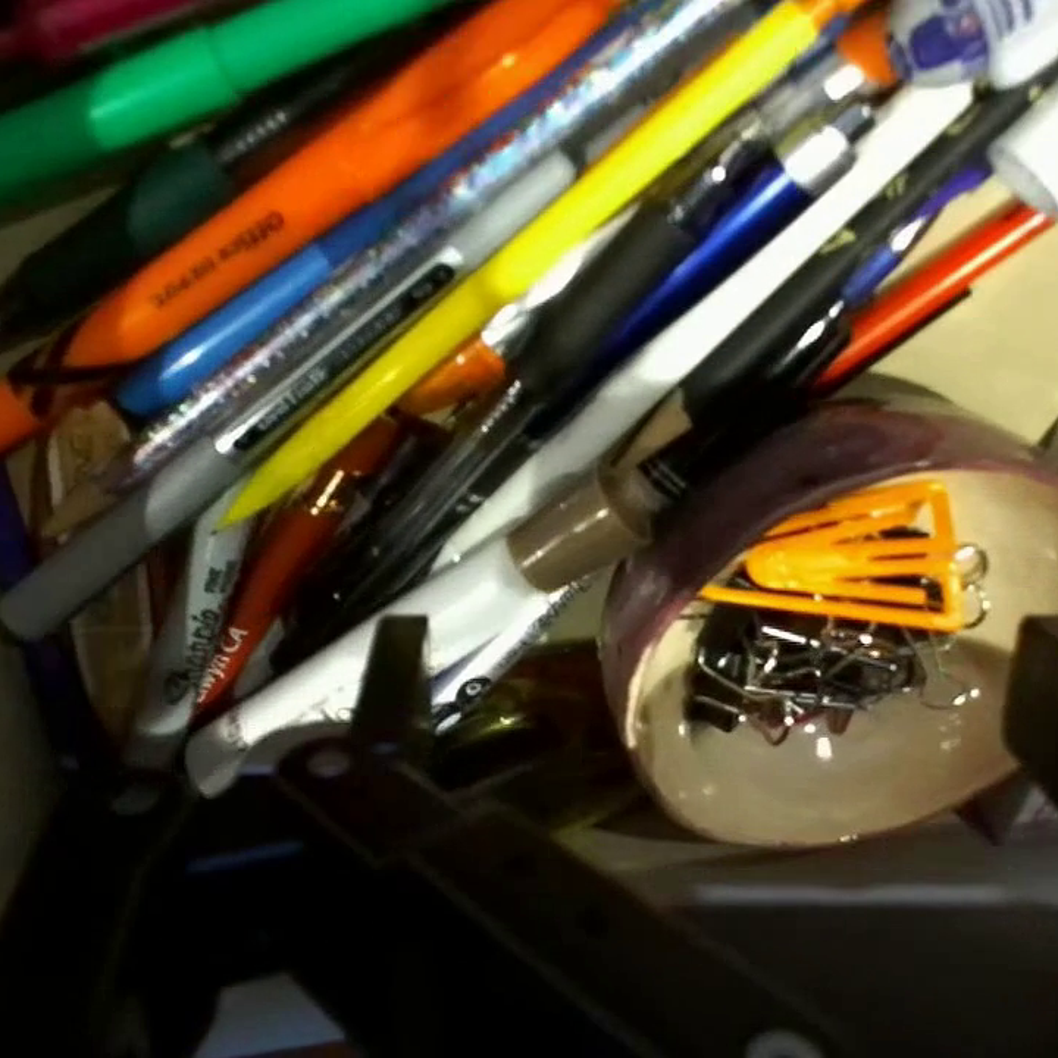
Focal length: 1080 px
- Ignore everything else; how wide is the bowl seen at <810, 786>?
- 10.6 cm
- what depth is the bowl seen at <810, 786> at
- 25.2 cm
